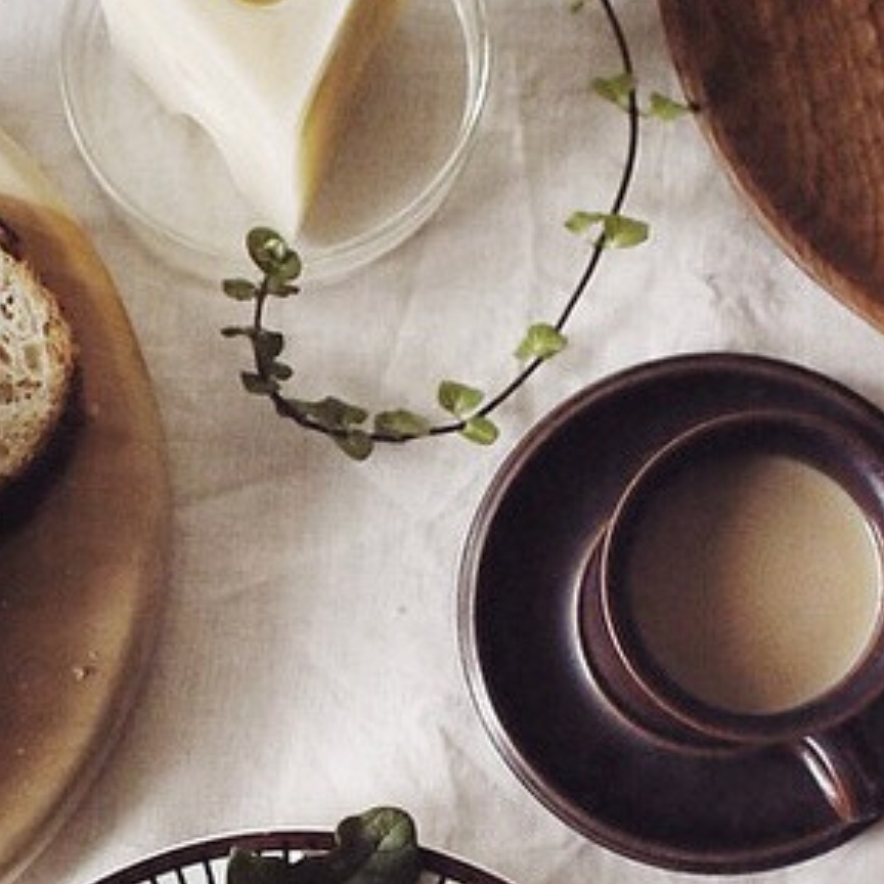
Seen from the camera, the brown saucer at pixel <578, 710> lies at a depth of 697 mm.
